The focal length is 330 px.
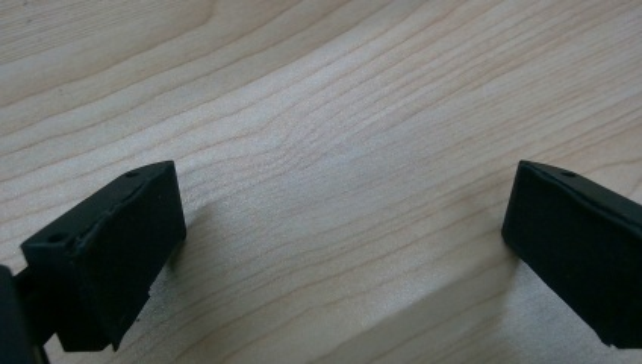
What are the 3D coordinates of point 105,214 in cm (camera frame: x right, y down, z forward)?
(-4.0, 0.6, 6.0)

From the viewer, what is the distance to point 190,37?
0.410 ft

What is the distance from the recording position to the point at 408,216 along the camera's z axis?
0.100 metres

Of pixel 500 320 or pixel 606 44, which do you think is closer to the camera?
pixel 500 320

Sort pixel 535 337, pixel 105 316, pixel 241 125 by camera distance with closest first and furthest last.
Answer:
pixel 105 316, pixel 535 337, pixel 241 125

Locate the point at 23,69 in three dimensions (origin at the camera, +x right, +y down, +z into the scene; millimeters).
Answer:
(-108, -41, 119)

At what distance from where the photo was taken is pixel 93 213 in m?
0.061

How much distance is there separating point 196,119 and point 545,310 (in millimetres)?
121

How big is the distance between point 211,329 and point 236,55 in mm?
93

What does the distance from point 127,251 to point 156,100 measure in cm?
6.8

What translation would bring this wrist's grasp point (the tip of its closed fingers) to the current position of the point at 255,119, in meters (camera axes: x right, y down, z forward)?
(-0.032, -0.023, 0.001)

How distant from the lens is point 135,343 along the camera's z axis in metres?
0.087

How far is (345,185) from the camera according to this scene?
0.104 meters

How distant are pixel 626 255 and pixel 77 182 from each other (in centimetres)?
13.9

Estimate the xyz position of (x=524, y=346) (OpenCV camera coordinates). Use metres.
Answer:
(0.054, 0.044, 0.087)

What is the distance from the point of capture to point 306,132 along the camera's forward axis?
0.110 m

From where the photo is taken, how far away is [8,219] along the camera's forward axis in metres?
0.099

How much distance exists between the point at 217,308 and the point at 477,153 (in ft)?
0.306

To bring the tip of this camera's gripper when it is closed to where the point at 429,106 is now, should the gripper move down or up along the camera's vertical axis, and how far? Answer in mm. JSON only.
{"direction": "up", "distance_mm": 28}

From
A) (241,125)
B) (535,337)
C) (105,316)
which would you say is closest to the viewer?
(105,316)

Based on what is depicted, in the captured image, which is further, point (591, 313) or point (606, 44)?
point (606, 44)

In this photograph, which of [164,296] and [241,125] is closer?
[164,296]

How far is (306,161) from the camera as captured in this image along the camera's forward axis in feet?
0.350

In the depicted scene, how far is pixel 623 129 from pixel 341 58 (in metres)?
0.101

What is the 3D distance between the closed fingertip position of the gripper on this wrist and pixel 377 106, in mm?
30

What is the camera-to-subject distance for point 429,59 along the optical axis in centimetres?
12.2

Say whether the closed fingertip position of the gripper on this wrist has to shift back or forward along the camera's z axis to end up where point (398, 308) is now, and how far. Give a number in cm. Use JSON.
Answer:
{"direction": "back", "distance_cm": 2.1}
